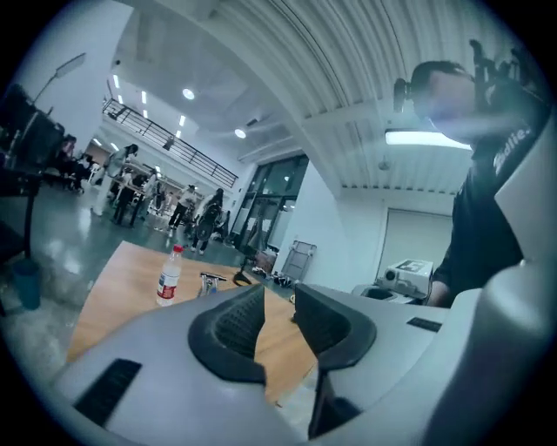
I need to know which is nearer the camera, the point at x=279, y=190 or the point at x=346, y=189.
The point at x=346, y=189.
Can you tell how far the point at x=260, y=194 is from the camera?
Around 18.6 ft.
Estimate depth: the point at x=324, y=216.
Around 10.4 ft.
I want the depth gap: how far behind the point at x=352, y=237 is the point at x=258, y=155?
Around 11.2 ft.
Work out how far the point at x=365, y=217 is from the camera's viewpoint.
Around 8.4 ft.
Can you estimate how far the point at x=324, y=216 is from the point at x=352, y=237?
Around 2.9 ft.
